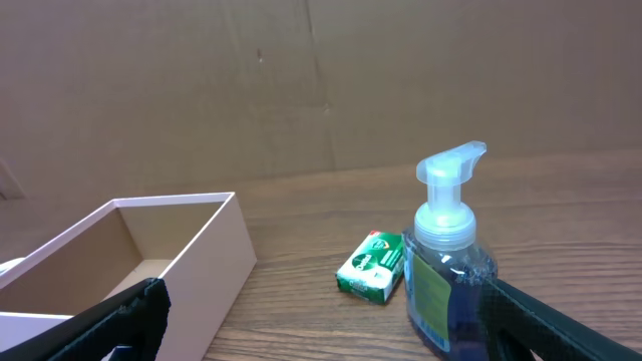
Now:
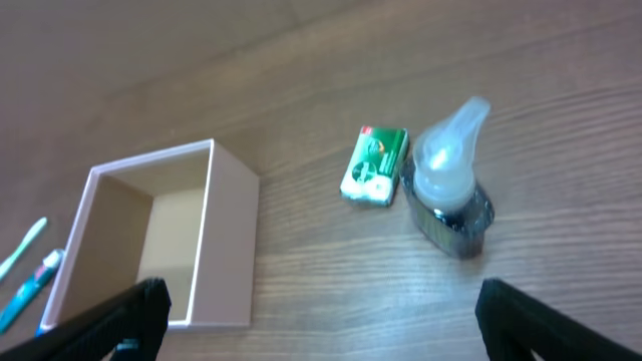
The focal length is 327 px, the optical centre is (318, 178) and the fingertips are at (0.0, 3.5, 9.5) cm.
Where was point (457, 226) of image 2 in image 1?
[459, 269]
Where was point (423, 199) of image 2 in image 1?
[424, 237]
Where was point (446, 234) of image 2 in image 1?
[445, 290]
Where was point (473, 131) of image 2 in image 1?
[470, 159]
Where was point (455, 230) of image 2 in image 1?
[456, 273]
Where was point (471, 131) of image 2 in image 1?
[469, 159]
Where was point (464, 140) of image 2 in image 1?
[462, 166]
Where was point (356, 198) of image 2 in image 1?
[351, 281]
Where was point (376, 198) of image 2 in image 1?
[373, 285]
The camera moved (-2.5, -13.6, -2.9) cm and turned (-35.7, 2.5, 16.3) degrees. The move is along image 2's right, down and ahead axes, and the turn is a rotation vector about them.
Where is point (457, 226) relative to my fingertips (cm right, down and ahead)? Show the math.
Match in image 1: (459, 269)
Lens distortion: small
Corrected for the turn = (459, 269) rotated by (35.7, -2.5, -16.3) degrees = (441, 16)
Shift in y = 16 - 226 = -210 px
Pixels from centre = 16 - 178 = -162 px
Depth = (focal length * move down - pixels from centre * move ahead) / shift = (327 * (-13.6) - (-162) * (-2.9)) / (-210) = (-4447.2 - 469.8) / (-210) = -4917 / (-210) = 23.4 cm
Right of the camera: about 10.1 cm
Down from the camera: about 3.4 cm
Offset = (right, down, depth) - fingertips = (10.1, 3.4, 23.4) - (0.0, 3.5, 9.5) = (10.1, -0.1, 13.9) cm
Between the fingers? no
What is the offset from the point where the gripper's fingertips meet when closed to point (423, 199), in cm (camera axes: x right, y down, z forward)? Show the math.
Match in image 1: (424, 237)
Lens distortion: small
Corrected for the turn = (424, 237) rotated by (35.7, -2.5, -16.3) degrees = (402, -10)
Shift in y = -10 - 199 = -209 px
Pixels from centre = -10 - 178 = -188 px
Depth = (focal length * move down - pixels from centre * move ahead) / shift = (327 * (-13.6) - (-188) * (-2.9)) / (-209) = (-4447.2 - 545.2) / (-209) = -4992.4 / (-209) = 23.9 cm
Right of the camera = (x - centre x) * depth / focal length = (423 - 318) * 23.9 / 327 = 7.7 cm
Down from the camera = (y - centre y) * depth / focal length = (199 - 178) * 23.9 / 327 = 1.5 cm
Offset = (right, down, depth) - fingertips = (7.7, 1.5, 23.9) - (0.0, 3.5, 9.5) = (7.7, -2.0, 14.4) cm
Between the fingers? no
